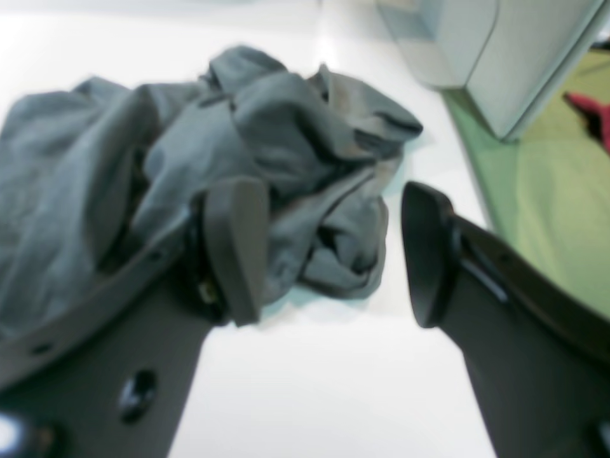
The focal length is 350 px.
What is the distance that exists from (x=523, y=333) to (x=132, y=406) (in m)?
0.075

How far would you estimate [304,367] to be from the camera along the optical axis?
23.8cm

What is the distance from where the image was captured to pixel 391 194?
32.9cm

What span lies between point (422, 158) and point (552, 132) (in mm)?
175

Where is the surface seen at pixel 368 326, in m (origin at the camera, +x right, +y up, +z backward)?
(0.048, -0.072, -0.257)

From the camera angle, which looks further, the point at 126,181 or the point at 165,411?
the point at 126,181

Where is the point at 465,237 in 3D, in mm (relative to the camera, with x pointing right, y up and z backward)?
(39, -2, -81)

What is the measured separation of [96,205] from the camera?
233 mm

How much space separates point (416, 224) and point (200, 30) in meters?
0.455

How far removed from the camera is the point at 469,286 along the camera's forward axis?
0.256 feet

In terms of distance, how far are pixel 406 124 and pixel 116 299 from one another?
35.0 centimetres

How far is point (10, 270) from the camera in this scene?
0.824ft

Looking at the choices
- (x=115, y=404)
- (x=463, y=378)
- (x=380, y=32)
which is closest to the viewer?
(x=115, y=404)

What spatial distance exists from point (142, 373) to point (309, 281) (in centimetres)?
20.4

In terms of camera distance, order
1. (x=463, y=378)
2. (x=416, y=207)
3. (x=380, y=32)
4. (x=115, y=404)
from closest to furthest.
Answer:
(x=115, y=404)
(x=416, y=207)
(x=463, y=378)
(x=380, y=32)

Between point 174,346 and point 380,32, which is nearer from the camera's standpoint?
point 174,346

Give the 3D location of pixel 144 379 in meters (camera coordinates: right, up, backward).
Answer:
(-0.032, -0.030, -0.072)

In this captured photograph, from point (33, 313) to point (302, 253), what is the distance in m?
0.178

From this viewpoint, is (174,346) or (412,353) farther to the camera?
(412,353)

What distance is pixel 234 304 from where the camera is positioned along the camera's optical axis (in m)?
0.095

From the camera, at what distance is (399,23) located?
1.682 feet

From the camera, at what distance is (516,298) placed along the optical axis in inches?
2.50

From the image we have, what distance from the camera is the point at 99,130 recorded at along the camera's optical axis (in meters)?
0.249
